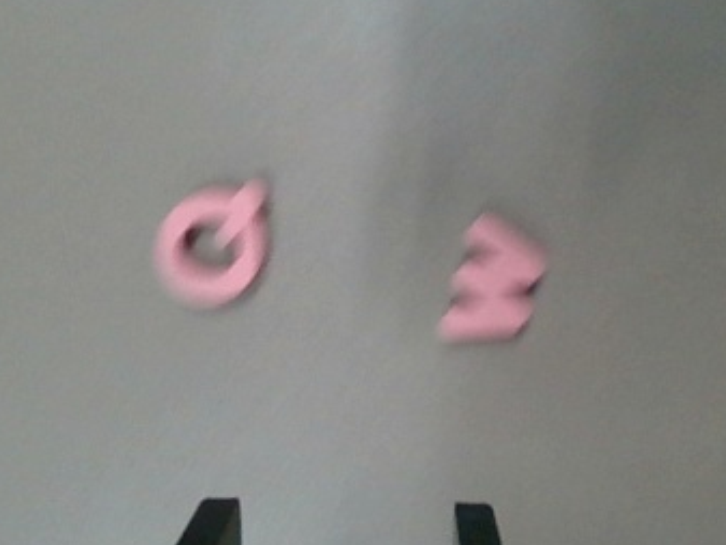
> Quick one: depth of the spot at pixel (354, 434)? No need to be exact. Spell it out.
Two hundred sixty-one millimetres
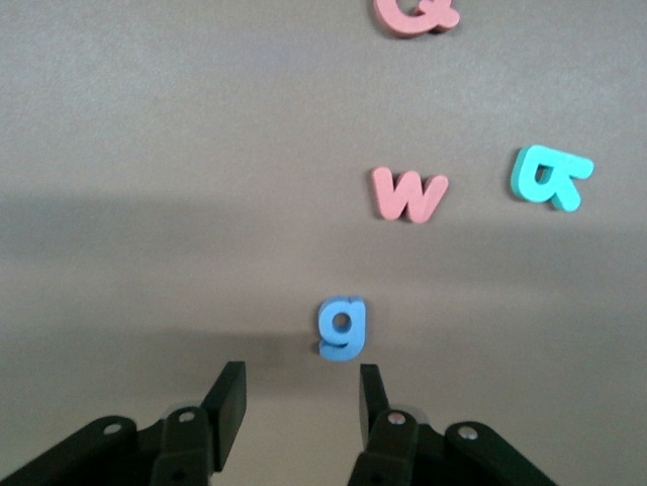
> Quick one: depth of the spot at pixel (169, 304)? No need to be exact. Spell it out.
Two hundred millimetres
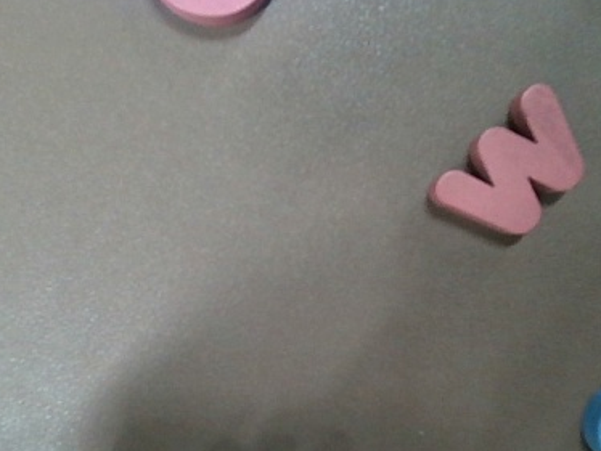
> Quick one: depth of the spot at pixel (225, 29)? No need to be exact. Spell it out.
One hundred fifty-two millimetres
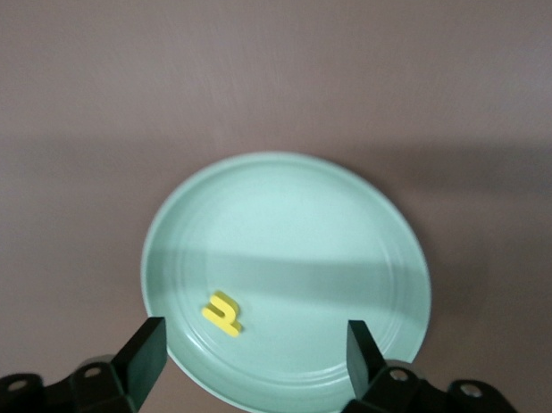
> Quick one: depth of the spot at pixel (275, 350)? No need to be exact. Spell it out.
Two hundred seventy-two millimetres
